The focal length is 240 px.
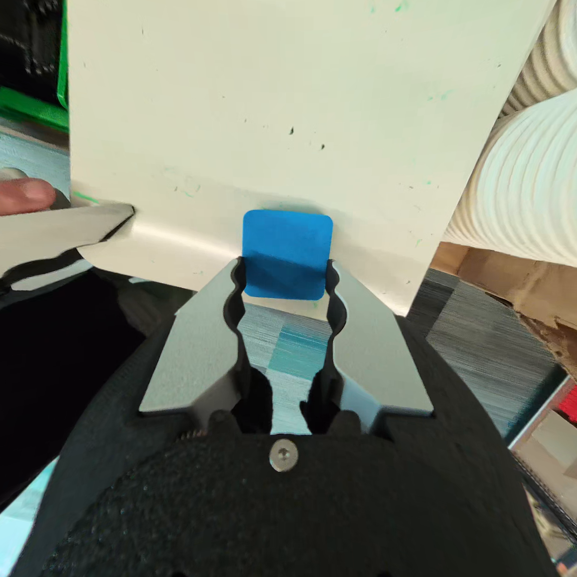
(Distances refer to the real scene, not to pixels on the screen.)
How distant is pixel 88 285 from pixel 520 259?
589 millimetres

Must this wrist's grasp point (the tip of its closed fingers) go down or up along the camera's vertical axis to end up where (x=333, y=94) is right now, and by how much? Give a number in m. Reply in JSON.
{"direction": "up", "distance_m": 0.090}

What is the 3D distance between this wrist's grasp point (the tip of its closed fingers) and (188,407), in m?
0.104

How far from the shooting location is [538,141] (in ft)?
0.378

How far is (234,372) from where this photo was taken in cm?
7.1

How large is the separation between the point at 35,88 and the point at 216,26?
15.1 centimetres

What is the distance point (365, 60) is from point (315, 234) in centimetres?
9.4

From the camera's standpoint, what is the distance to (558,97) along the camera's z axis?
0.398ft

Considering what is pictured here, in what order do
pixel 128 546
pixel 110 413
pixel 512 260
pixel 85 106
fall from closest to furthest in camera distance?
pixel 128 546, pixel 110 413, pixel 85 106, pixel 512 260

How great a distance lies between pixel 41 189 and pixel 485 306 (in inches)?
76.97

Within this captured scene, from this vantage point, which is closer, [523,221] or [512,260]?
[523,221]

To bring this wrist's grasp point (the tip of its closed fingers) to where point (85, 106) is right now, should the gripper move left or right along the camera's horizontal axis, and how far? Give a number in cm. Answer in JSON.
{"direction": "left", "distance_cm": 10.9}

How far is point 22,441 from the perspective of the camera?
253 mm

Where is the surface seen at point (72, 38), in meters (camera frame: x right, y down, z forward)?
(-0.109, -0.126, 0.122)

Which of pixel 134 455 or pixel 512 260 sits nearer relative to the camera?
pixel 134 455

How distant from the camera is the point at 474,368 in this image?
166.1 cm

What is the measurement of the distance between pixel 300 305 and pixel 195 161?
0.110 metres

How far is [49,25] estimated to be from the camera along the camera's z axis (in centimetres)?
13.3

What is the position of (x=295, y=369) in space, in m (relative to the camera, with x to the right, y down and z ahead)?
(0.049, 0.558, 1.673)

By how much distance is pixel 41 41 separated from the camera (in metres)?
0.136

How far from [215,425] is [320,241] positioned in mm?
104

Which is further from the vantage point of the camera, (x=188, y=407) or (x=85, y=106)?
(x=85, y=106)

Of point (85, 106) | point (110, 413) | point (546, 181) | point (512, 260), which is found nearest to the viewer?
point (110, 413)

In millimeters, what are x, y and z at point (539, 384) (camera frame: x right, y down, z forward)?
(1760, 674, 1699)

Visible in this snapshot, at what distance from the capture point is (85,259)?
163mm

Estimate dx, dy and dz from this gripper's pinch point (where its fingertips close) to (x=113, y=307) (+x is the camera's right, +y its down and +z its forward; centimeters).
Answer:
(-32.8, 5.0, 30.2)

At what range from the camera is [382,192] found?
0.147 m
